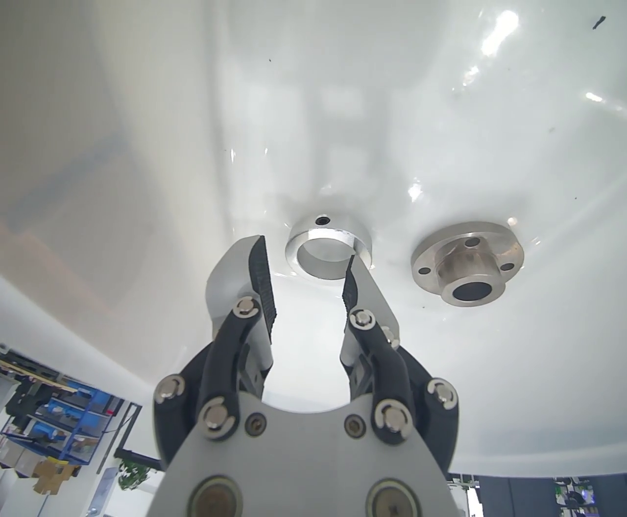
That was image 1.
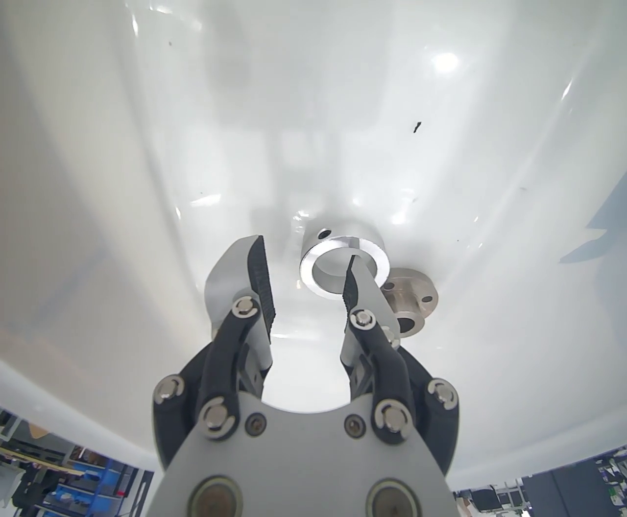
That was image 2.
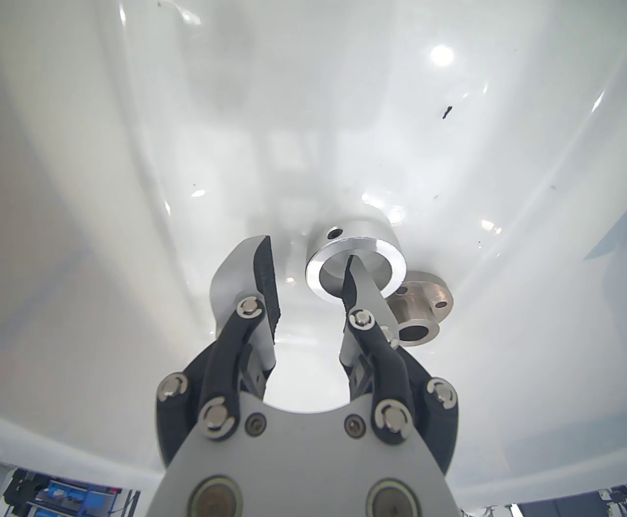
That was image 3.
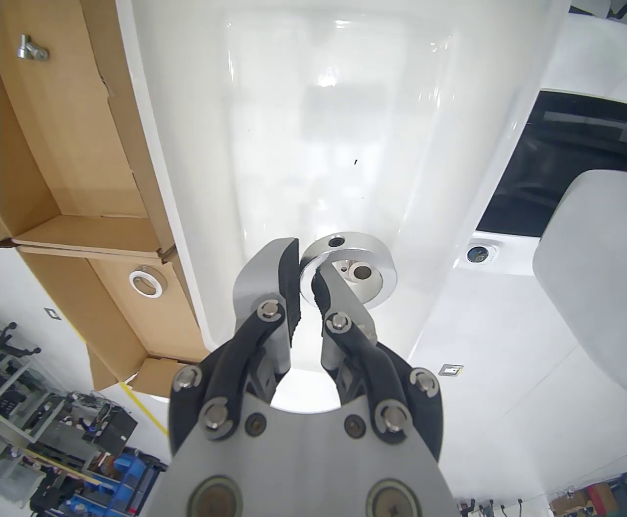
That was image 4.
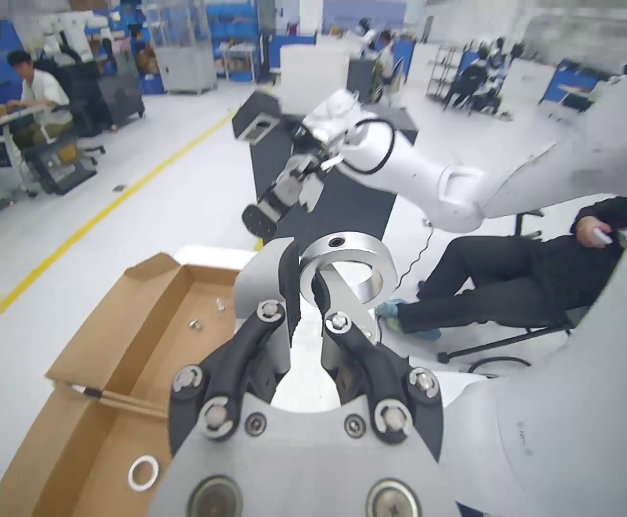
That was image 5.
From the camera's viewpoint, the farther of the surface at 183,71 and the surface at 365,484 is the surface at 183,71.
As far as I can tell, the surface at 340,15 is 477.7 cm from the camera.
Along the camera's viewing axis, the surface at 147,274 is 66.4 cm out.
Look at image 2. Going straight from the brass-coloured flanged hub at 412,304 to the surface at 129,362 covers 19.8 cm.
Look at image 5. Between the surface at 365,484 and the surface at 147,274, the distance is 77.5 cm.
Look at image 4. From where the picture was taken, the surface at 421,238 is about 24.2 cm away.
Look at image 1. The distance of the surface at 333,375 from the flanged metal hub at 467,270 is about 28.9 cm.
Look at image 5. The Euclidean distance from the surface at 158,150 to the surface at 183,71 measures 309.7 cm.
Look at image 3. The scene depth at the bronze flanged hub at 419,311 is 12.9 cm.
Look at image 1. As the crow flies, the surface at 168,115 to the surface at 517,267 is 18.8 cm.
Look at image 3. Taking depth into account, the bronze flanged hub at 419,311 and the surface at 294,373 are 14.9 cm apart.
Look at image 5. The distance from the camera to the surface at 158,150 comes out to 294.9 cm.
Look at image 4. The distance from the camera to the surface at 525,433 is 214.1 cm.
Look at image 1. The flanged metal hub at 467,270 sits 11.5 cm from the camera.
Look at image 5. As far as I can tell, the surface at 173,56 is 443.6 cm from the camera.
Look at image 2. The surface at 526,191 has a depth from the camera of 11.1 cm.
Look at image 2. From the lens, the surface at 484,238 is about 13.0 cm away.
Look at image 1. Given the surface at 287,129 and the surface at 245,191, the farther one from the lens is the surface at 245,191.
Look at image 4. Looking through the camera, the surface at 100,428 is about 259.1 cm away.
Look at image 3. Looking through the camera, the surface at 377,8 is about 6.5 cm away.
